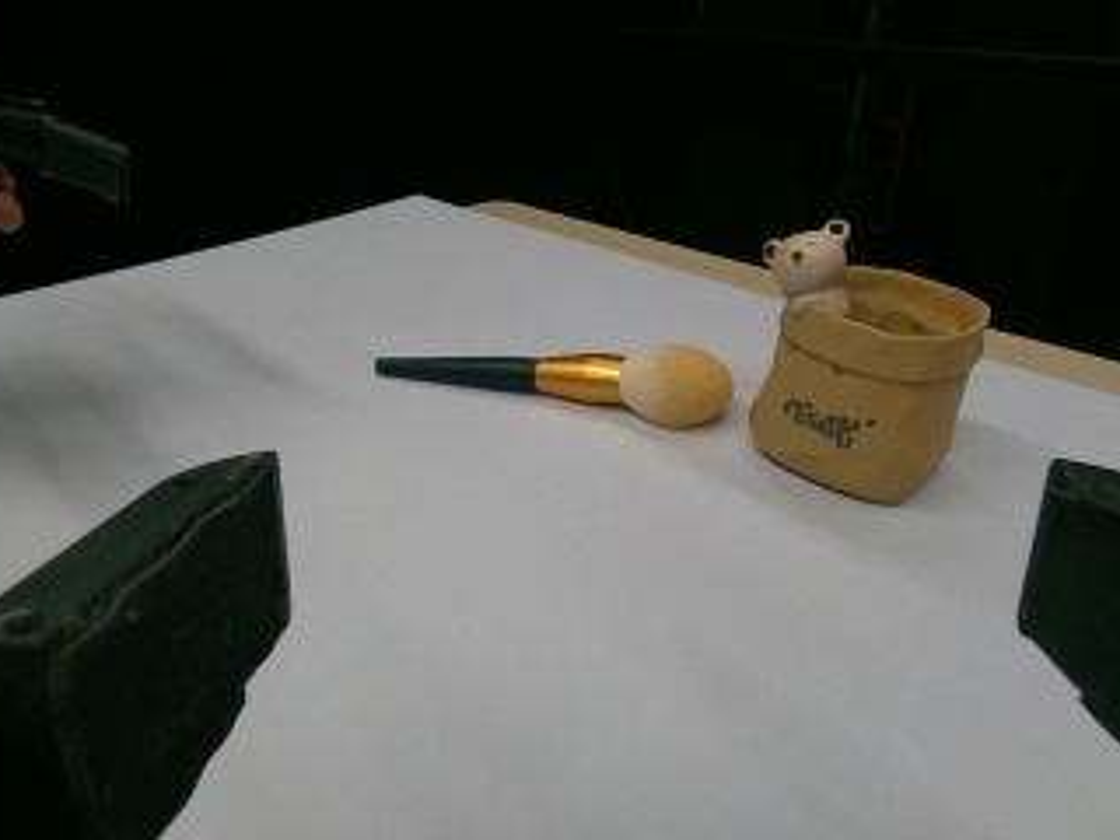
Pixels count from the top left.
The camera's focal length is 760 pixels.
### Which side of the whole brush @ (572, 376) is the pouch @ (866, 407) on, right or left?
right

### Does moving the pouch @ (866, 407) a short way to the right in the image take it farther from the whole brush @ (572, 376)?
yes

